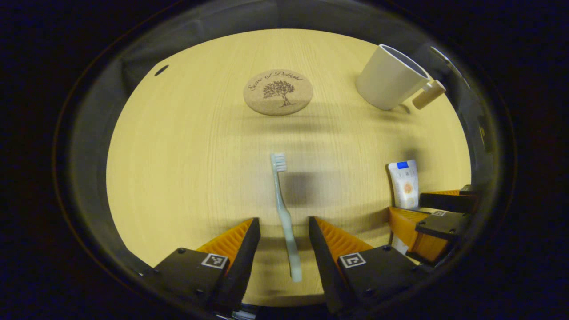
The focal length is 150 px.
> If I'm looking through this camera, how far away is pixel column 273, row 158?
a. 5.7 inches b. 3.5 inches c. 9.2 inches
a
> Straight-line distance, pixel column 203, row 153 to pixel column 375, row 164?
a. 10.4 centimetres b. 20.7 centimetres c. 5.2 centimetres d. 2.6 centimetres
b
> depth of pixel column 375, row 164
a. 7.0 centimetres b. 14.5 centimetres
b
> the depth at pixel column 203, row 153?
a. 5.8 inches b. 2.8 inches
a
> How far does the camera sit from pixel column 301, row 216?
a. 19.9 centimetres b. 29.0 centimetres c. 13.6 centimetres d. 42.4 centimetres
c
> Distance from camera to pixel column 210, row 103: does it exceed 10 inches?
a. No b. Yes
a
